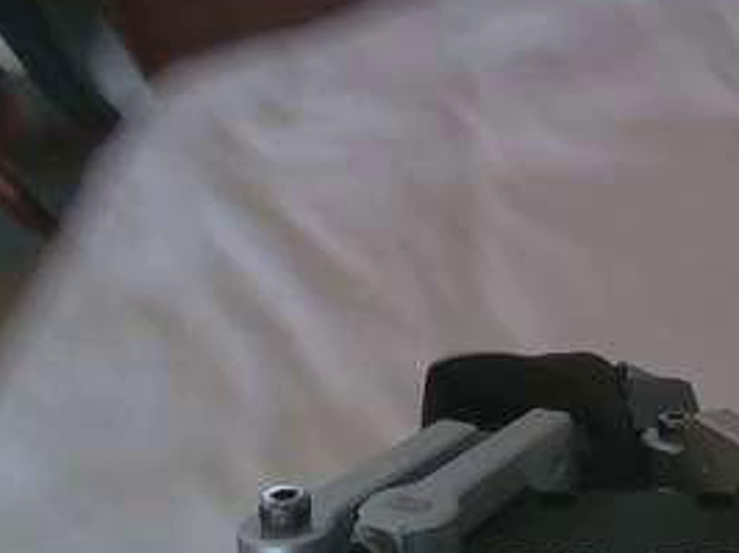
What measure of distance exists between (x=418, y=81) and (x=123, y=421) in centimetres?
57.6

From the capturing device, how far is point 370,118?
49.88 inches

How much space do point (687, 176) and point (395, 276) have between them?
259mm

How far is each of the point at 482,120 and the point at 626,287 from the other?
410 mm

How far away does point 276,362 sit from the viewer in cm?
89.8

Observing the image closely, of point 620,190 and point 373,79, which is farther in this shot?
point 373,79

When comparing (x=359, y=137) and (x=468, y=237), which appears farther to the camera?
(x=359, y=137)

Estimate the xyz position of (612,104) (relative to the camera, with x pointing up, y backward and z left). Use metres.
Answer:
(0.168, -1.043, -0.238)

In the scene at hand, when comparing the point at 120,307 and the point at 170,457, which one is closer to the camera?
the point at 170,457

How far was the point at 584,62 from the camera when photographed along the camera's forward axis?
1149mm

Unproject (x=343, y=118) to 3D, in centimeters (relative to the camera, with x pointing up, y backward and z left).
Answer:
(18.9, -130.9, 3.0)

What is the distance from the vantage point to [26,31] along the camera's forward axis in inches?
110.16

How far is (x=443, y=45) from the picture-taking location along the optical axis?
4.538 ft

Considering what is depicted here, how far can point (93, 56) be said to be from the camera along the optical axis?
321.6 centimetres

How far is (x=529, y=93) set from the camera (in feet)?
3.761

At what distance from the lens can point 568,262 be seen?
84.0 centimetres

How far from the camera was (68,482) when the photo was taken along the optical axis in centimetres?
88.1

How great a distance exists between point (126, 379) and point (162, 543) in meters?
0.248

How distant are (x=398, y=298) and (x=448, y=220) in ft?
0.386

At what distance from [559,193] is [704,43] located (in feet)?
0.932

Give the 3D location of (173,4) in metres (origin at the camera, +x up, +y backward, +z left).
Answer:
(0.767, -3.115, 0.543)
